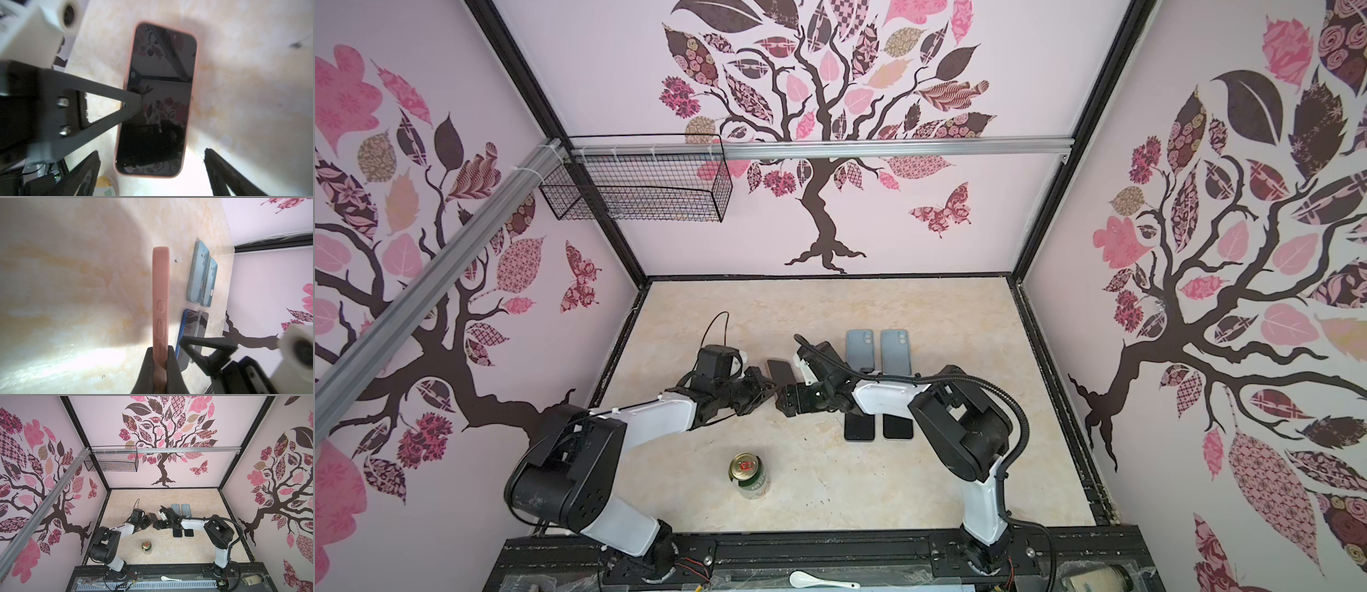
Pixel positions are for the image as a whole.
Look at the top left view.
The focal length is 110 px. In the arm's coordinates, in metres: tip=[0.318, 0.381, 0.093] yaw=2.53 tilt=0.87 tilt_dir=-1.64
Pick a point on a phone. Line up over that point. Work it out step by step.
Phone: at (157, 101)
Spot straight below the gripper: (166, 151)
Error right in the picture ≈ -0.002 m
Error up in the picture ≈ 0.047 m
Picture right, in the arm's axes = (cos(yaw), sin(yaw)) = (cos(2.53), sin(2.53)) = (-0.819, 0.574)
Picture up, in the arm's axes = (-sin(yaw), cos(yaw)) = (-0.574, -0.819)
Move = error right × picture right + error up × picture up = -0.002 × (-0.819, 0.574) + 0.047 × (-0.574, -0.819) = (-0.025, -0.040) m
Target = tip + move = (0.318, 0.381) + (-0.025, -0.040) = (0.293, 0.341) m
Distance to move = √((-0.025)² + (-0.040)²) = 0.047 m
Lined up already (within 0.02 m)? 0.047 ≥ 0.02, so no
